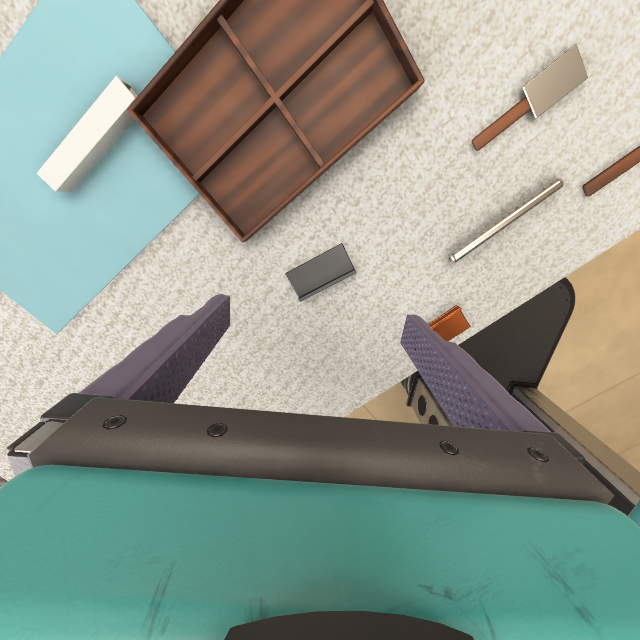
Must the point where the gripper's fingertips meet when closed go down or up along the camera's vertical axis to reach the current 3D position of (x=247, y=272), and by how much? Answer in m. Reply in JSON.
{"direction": "up", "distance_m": 0.059}

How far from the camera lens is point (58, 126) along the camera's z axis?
0.948 ft

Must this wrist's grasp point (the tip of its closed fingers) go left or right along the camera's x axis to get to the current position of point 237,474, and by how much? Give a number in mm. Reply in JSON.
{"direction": "left", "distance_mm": 16}

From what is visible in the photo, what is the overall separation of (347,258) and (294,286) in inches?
2.94

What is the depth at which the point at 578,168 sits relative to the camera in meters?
0.315

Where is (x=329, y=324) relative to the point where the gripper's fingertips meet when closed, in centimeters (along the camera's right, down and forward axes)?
(1.4, 0.6, 17.0)

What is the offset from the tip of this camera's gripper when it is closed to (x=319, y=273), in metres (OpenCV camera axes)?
(0.001, -0.058, 0.141)

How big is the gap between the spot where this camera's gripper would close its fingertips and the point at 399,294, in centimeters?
19.1

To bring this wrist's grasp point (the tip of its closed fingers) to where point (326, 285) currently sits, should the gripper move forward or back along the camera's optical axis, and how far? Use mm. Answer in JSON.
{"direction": "forward", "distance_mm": 139}

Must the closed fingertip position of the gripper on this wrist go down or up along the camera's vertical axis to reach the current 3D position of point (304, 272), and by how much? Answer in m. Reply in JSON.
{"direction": "up", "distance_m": 0.059}

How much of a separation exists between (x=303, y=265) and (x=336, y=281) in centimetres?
4.5

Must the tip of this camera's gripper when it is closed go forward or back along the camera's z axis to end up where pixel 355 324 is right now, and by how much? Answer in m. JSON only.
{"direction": "forward", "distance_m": 0.170}

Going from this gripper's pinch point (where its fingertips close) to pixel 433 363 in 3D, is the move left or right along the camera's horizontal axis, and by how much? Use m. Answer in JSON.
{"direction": "right", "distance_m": 0.065}

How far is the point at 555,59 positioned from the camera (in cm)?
27.9

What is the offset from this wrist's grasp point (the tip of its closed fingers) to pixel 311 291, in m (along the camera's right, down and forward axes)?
(-0.009, -0.036, 0.144)

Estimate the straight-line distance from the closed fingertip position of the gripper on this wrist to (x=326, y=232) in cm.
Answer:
16.4

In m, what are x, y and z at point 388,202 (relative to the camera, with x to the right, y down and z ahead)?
(0.079, -0.136, 0.324)

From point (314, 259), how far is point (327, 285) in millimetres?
35

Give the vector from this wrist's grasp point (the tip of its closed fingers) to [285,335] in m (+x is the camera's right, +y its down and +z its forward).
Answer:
(-0.046, 0.021, 0.175)

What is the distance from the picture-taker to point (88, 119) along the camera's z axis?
271 mm
